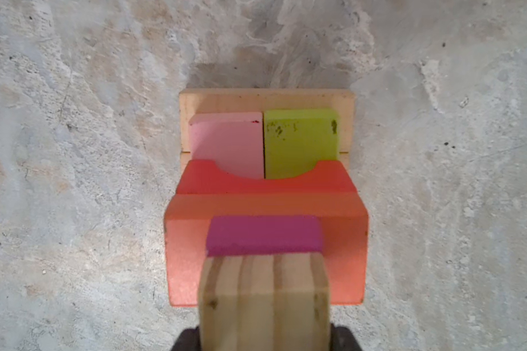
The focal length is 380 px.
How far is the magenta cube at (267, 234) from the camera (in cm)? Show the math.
Physical size ≈ 3.2 cm
Opposite edges: (207, 236), (322, 233)
Size in the image = √((322 − 207)² + (236 − 233)²) = 115 px
Depth = focal length × physical size ÷ size in the image = 380 × 3.2 ÷ 115 = 10.6 cm
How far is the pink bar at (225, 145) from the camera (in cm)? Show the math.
Physical size ≈ 2.9 cm
Opposite edges: (190, 147), (263, 144)
Size in the image = √((263 − 190)² + (147 − 144)²) = 73 px
Depth = focal length × physical size ÷ size in the image = 380 × 2.9 ÷ 73 = 15.1 cm
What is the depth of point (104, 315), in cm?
20.6
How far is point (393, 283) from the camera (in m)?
0.202
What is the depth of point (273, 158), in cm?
15.4
